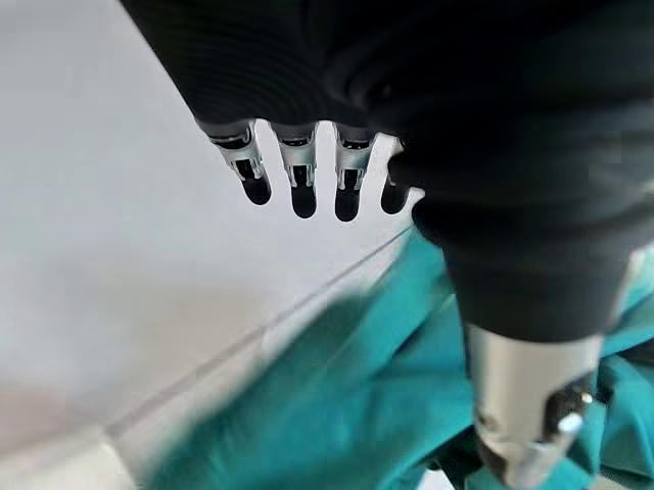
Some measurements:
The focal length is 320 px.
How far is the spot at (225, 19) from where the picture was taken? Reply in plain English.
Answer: The distance between the lens and the spot at (225, 19) is 6.7 centimeters.
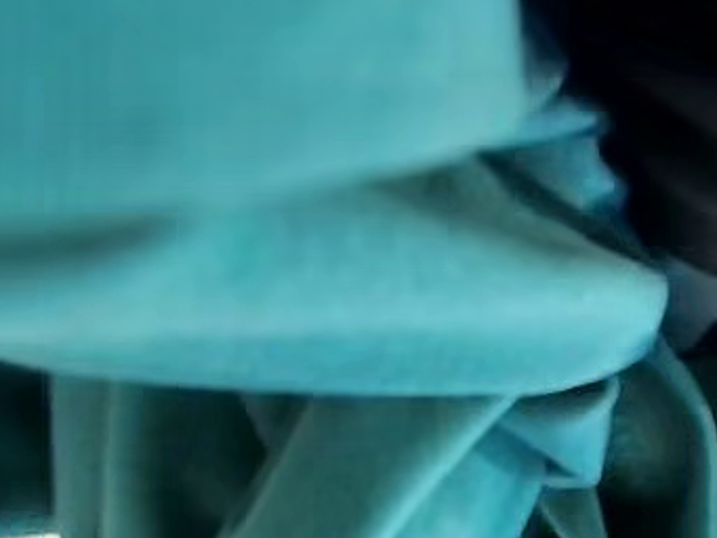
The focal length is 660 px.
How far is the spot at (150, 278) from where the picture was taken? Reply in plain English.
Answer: The distance between the lens and the spot at (150, 278) is 6.8 centimeters.
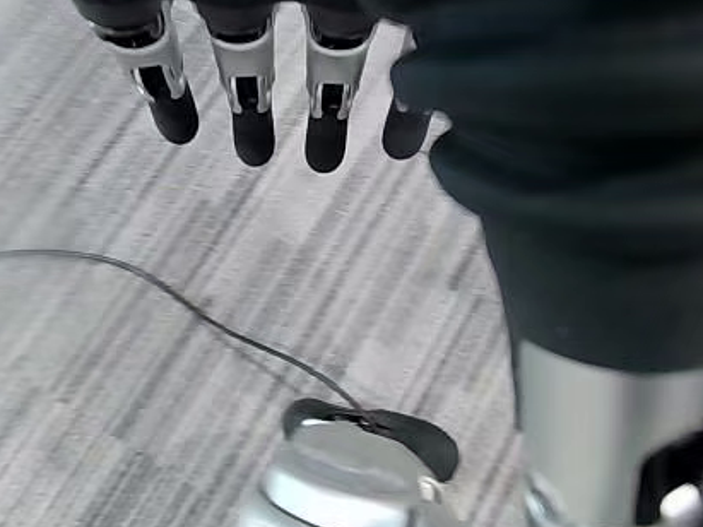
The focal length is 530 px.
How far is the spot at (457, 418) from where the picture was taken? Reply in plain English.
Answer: The distance between the lens and the spot at (457, 418) is 55.0 centimeters.
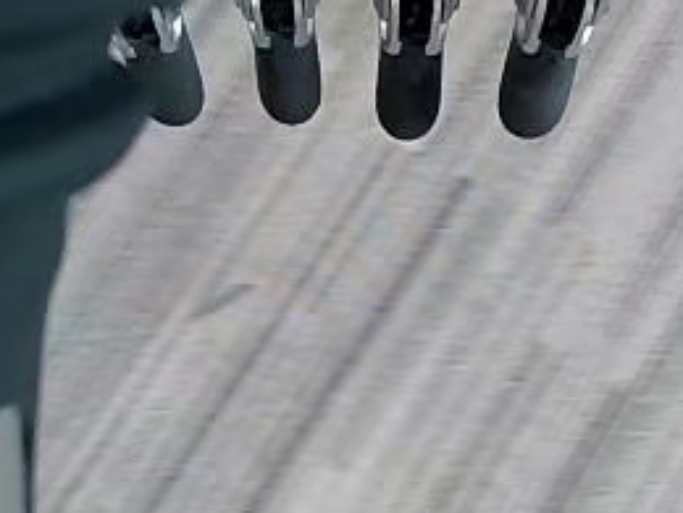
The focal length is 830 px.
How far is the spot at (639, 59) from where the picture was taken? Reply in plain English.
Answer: The distance between the lens and the spot at (639, 59) is 63.9 centimeters.
